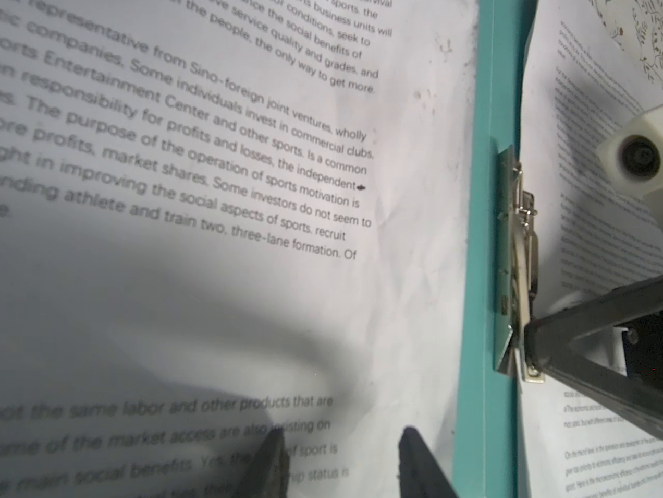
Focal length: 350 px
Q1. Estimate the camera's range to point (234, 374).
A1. 0.095 metres

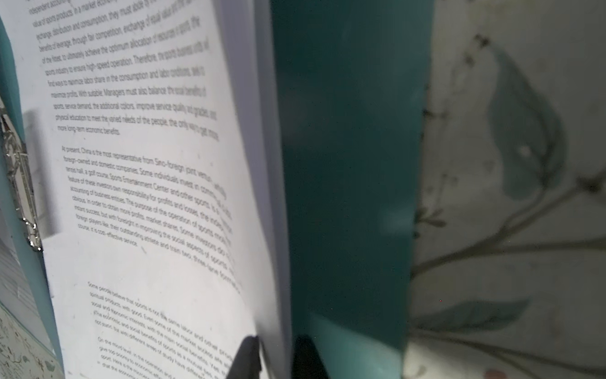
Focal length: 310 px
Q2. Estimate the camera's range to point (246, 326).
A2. 0.111 metres

